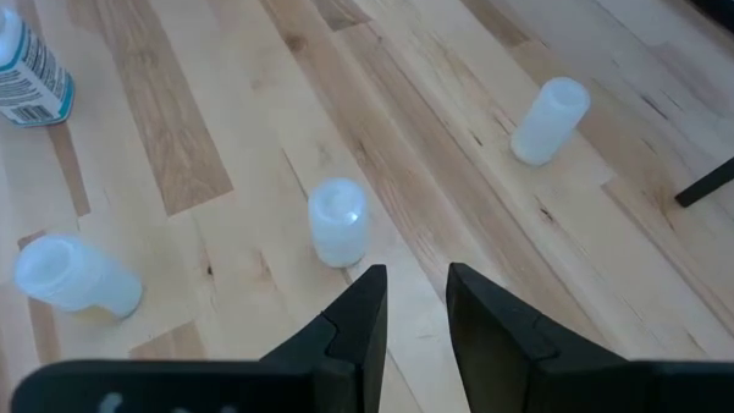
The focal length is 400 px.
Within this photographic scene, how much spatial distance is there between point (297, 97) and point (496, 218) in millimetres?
184

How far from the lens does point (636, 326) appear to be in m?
0.248

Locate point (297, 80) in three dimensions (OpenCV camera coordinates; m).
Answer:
(-0.058, -0.106, 0.335)

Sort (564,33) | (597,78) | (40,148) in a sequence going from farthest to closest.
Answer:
(564,33)
(597,78)
(40,148)

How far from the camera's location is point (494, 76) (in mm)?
346

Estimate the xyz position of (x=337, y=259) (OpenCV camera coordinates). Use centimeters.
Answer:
(-1.8, 3.3, 24.6)

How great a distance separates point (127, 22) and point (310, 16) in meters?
0.162

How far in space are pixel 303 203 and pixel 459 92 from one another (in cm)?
16.4

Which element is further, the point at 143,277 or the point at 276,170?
the point at 276,170

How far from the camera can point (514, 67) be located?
352 mm

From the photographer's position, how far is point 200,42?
1.152 ft

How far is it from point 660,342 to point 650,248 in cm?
6.6

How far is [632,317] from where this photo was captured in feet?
0.824

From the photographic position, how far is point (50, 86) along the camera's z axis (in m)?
0.287

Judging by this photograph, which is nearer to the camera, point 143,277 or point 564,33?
point 143,277

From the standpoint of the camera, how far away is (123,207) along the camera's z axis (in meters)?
0.276

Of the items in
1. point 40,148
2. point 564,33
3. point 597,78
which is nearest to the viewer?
point 40,148

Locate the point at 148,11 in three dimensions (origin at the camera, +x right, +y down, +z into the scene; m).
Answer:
(-0.199, -0.177, 0.367)

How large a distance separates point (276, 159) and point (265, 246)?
6.9 cm

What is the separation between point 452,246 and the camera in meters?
0.271

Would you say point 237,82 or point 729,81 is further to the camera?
point 729,81

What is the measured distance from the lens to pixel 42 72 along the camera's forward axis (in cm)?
27.9

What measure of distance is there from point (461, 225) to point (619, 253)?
4.48 inches
